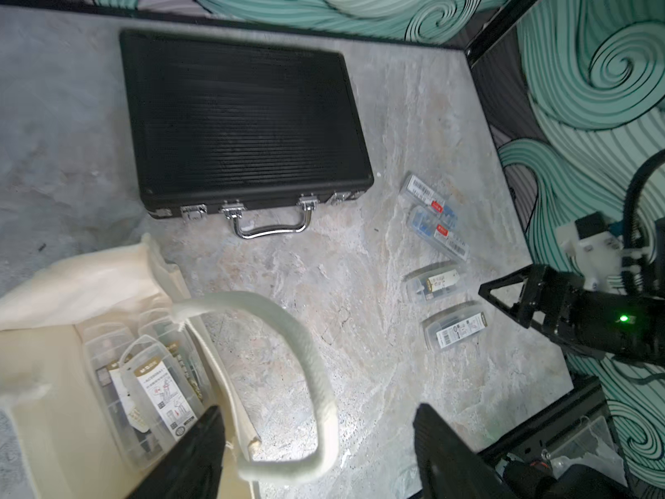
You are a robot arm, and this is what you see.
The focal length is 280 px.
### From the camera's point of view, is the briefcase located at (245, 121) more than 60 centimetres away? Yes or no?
no

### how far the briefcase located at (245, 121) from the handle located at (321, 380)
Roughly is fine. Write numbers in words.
thirty-three centimetres

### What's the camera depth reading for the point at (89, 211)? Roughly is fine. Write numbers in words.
thirty-two centimetres

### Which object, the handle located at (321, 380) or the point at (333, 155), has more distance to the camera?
the point at (333, 155)

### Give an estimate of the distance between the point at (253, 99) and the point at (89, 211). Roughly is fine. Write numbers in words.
twenty-four centimetres

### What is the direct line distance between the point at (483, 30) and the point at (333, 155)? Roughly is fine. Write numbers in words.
fifty-six centimetres

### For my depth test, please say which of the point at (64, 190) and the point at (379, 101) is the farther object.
the point at (379, 101)

